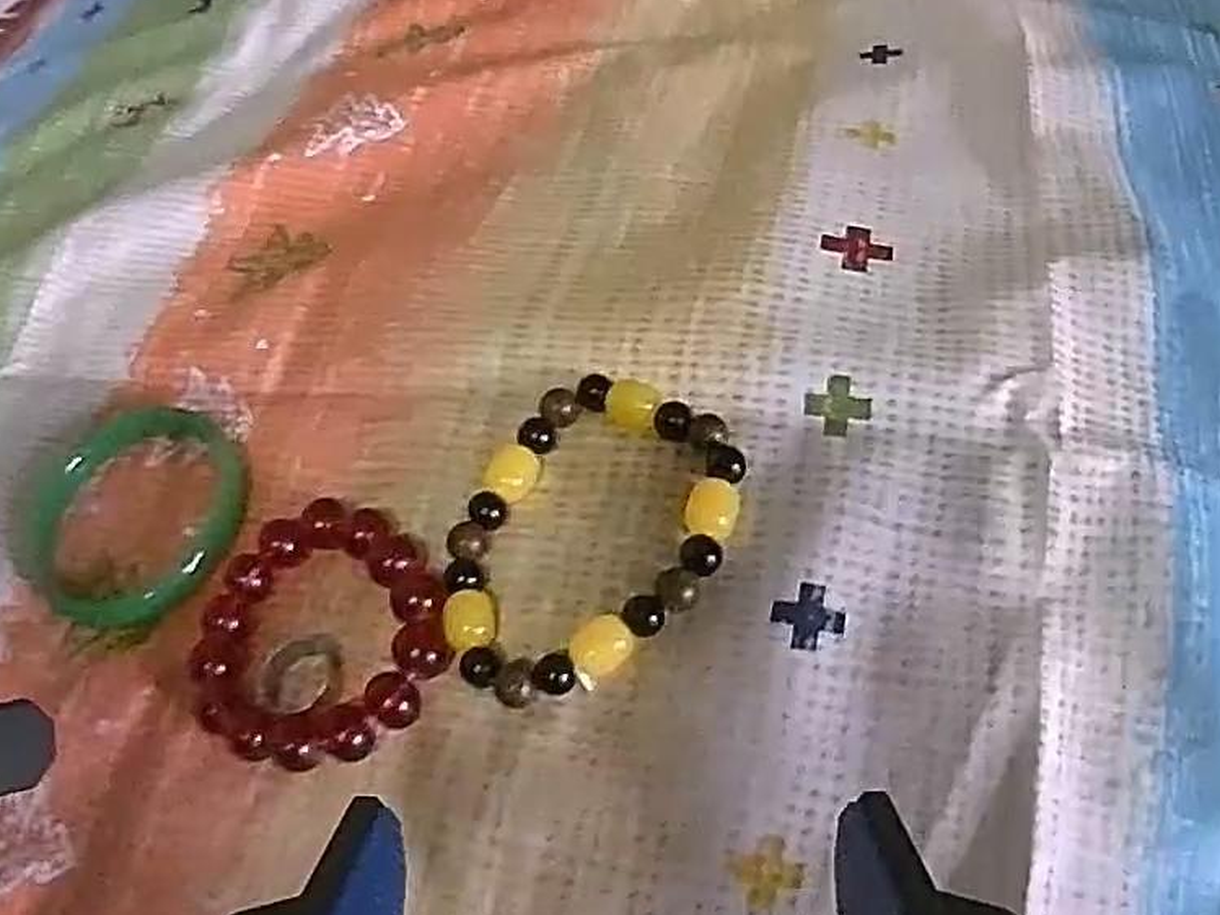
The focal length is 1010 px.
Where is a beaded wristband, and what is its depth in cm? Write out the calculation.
Location: (471, 624)
Edges: (502, 701), (665, 401)
Size in pixels = √((665 - 502)² + (701 - 401)²) = 341 px
Real size ≈ 8.3 cm
Distance = focal length × real size / size in pixels = 1010 × 8.3 / 341 = 24.6 cm
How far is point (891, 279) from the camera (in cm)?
25.7
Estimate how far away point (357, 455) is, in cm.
26.3
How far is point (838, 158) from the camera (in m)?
0.287
